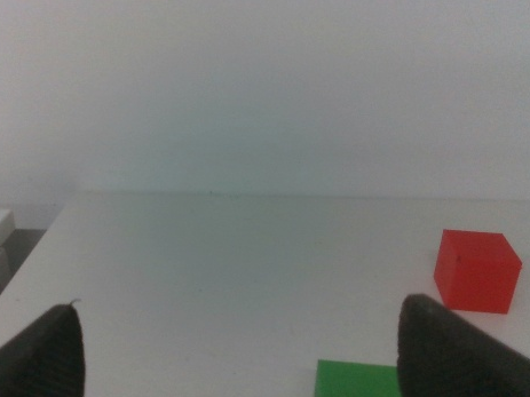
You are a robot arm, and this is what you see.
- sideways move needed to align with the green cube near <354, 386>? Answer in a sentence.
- The left/right displacement of the green cube near <354, 386> relative to the tool tip is 2.8 inches to the right.
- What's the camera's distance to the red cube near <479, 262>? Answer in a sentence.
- From where the picture was taken, the red cube near <479, 262> is about 16.8 inches away.
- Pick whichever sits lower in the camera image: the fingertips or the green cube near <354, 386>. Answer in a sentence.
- In the camera image, the green cube near <354, 386> appears lower than the fingertips.
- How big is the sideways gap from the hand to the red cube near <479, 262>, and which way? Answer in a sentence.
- Measured left/right from the fingertips, the red cube near <479, 262> sits 8.1 inches to the right.
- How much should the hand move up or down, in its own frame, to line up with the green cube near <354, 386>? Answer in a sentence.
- In the end effector's frame, the green cube near <354, 386>'s up/down displacement from the approach line is 5.2 inches down.
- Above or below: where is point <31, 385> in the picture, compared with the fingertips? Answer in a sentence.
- Point <31, 385> appears below the fingertips in the picture.
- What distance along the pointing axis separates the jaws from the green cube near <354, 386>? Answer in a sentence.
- Projected onto the approach axis, the distance from the fingertips to the green cube near <354, 386> comes to 5.5 inches.
